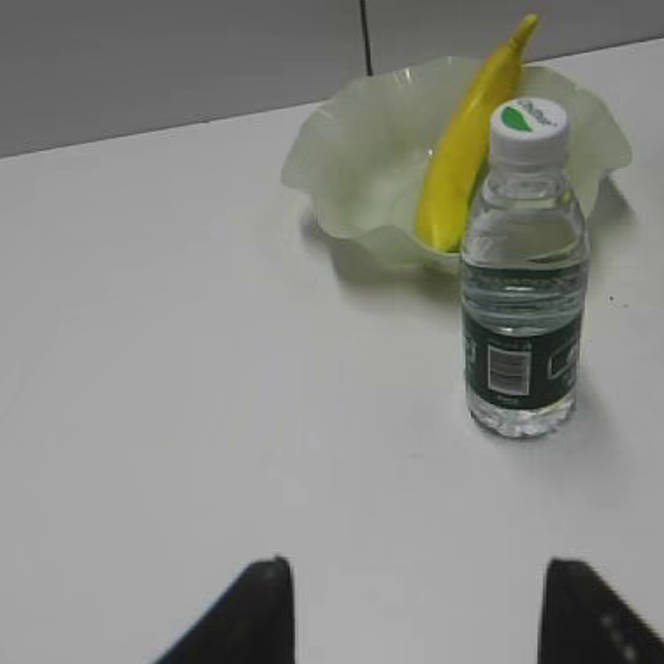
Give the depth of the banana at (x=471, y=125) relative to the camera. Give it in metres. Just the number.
0.57
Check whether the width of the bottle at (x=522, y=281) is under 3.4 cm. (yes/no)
No.
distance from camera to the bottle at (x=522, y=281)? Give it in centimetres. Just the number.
38
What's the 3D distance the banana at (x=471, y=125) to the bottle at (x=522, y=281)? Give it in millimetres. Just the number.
231
